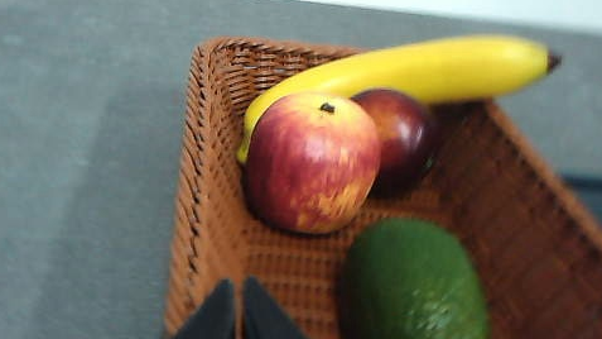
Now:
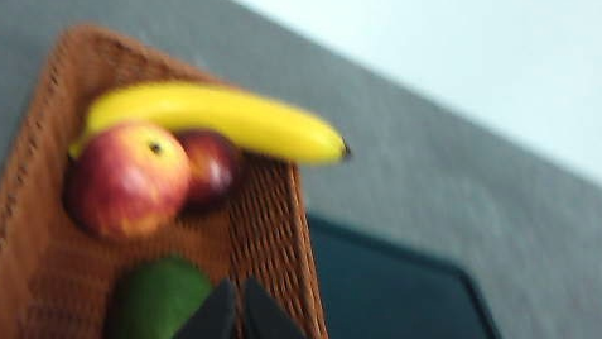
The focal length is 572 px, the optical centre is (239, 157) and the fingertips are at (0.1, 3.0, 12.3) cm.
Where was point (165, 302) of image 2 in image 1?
[408, 259]
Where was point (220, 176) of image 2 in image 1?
[411, 132]
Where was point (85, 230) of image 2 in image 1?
[280, 229]
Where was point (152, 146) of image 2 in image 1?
[325, 107]
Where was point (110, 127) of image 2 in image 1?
[272, 103]
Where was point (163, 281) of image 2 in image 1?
[394, 238]
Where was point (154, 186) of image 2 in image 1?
[342, 146]
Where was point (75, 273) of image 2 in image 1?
[286, 276]
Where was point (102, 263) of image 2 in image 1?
[312, 261]
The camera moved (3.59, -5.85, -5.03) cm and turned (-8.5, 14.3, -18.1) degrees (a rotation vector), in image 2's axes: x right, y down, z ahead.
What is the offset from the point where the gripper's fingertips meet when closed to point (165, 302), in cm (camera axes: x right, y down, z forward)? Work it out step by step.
Match in image 1: (408, 259)
Lens distortion: small
Without the rotation = (408, 259) rotated by (8.5, -14.3, 18.1) degrees = (236, 195)
Shift in y = 195 − 302 = -107 px
Pixels from centre = 195 − 157 = 38 px
Depth = (focal length × move down − pixels from centre × move ahead) ÷ shift = (572 × (-5.85) − 38 × (-5.03)) ÷ (-107) = (-3346.2 − (-191.14)) ÷ (-107) = -3155.06 ÷ (-107) = 29.5 cm
Right of the camera = (x − centre x) × depth ÷ focal length = (165 − 239) × 29.5 ÷ 572 = -3.8 cm
Down from the camera = (y − centre y) × depth ÷ focal length = (302 − 157) × 29.5 ÷ 572 = 7.5 cm
From the fingertips = (right, down, depth) − fingertips = (-3.8, 7.5, 29.5) − (0.1, 3.0, 12.3) = (-3.9, 4.5, 17.2) cm
Is that point where the fingertips would close? no
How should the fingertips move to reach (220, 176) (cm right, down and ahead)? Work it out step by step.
Match in image 1: (411, 132)
Lens distortion: small
Without the rotation = (411, 132) rotated by (8.5, -14.3, 18.1) degrees = (279, 81)
Shift in y = 81 − 176 = -95 px
Pixels from centre = 81 − 157 = -76 px
Depth = (focal length × move down − pixels from centre × move ahead) ÷ shift = (572 × (-5.85) − (-76) × (-5.03)) ÷ (-95) = (-3346.2 − 382.28) ÷ (-95) = -3728.48 ÷ (-95) = 39.2 cm
Right of the camera = (x − centre x) × depth ÷ focal length = (220 − 239) × 39.2 ÷ 572 = -1.3 cm
Down from the camera = (y − centre y) × depth ÷ focal length = (176 − 157) × 39.2 ÷ 572 = 1.3 cm
From the fingertips = (right, down, depth) − fingertips = (-1.3, 1.3, 39.2) − (0.1, 3.0, 12.3) = (-1.4, -1.7, 26.9) cm
Is that point where the fingertips would close? no
